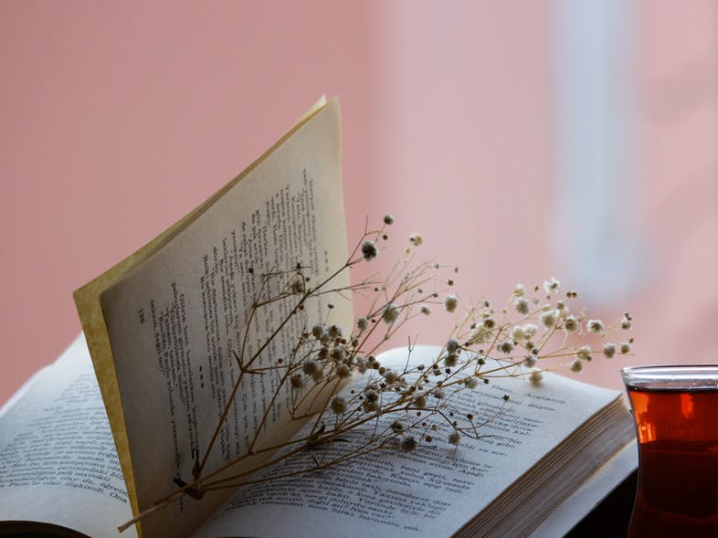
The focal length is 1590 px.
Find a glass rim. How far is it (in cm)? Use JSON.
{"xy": [696, 374], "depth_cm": 63.3}
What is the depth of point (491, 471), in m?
0.666
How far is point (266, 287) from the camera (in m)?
0.699
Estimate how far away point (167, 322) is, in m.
0.634
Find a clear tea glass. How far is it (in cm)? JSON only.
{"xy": [696, 462], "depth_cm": 62.5}
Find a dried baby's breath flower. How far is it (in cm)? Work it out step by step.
Pixel: (372, 386)
Opposite edges: (131, 522), (626, 316)
Apparent size = sqrt((626 - 131)**2 + (522 - 316)**2) = 536 px
Real size ~ 24.6 cm
Distance = focal length * real size / apparent size = 1590 * 24.6 / 536 = 73.0 cm
